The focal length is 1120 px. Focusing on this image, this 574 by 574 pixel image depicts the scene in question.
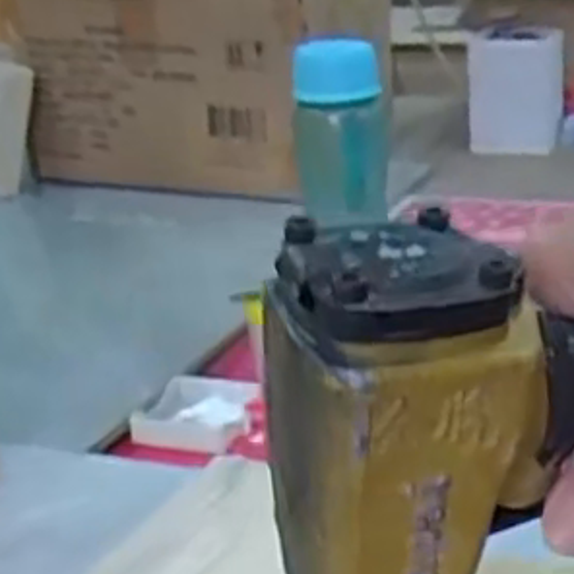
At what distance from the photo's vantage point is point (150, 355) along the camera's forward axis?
92.9cm

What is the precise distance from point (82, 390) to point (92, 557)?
0.26 metres

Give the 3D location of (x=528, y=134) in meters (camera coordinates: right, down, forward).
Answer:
(0.331, -0.209, 1.532)

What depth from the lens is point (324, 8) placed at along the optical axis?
1.33 meters

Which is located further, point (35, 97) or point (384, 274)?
point (35, 97)

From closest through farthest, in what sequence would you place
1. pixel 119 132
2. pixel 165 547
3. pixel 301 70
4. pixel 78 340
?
pixel 165 547
pixel 301 70
pixel 78 340
pixel 119 132

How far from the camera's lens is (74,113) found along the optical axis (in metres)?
1.38

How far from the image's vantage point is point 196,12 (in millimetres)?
1257

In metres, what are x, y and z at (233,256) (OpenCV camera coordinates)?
(-0.049, -0.028, 1.066)

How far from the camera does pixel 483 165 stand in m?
1.50

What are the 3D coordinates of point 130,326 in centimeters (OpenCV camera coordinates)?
(-13.2, 3.4, 97.7)

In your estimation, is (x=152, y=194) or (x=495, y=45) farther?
(x=495, y=45)

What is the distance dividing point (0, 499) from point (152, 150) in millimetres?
723

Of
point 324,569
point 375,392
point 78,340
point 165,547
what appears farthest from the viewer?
point 78,340

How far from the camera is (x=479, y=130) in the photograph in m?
1.53

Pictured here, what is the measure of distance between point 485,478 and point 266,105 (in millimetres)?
1017

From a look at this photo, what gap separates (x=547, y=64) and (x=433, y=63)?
1.04 meters

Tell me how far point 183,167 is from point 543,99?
51.0cm

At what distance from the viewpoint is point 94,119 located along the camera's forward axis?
1.37 m

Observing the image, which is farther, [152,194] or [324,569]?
[152,194]

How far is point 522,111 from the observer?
4.980 ft

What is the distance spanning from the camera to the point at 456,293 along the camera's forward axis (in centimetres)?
25.4

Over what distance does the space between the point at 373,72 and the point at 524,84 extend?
0.66 meters
